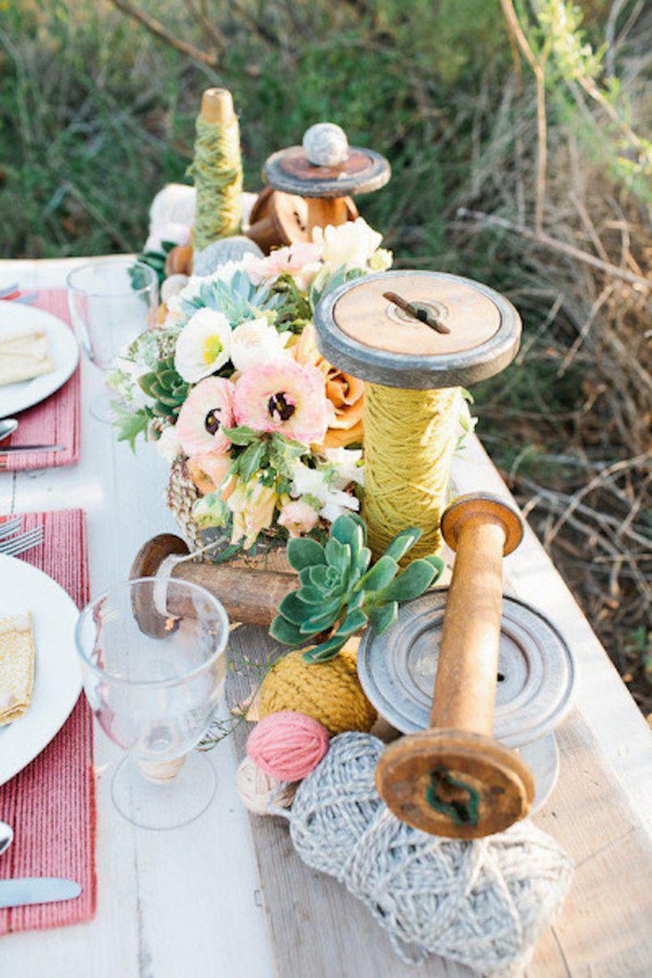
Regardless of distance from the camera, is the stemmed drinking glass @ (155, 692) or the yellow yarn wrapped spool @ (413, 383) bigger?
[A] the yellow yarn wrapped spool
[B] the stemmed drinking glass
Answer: A
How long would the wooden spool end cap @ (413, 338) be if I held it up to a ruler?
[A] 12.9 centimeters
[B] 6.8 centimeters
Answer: A
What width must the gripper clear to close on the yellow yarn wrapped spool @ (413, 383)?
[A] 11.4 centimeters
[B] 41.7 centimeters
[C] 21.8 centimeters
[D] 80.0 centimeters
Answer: A
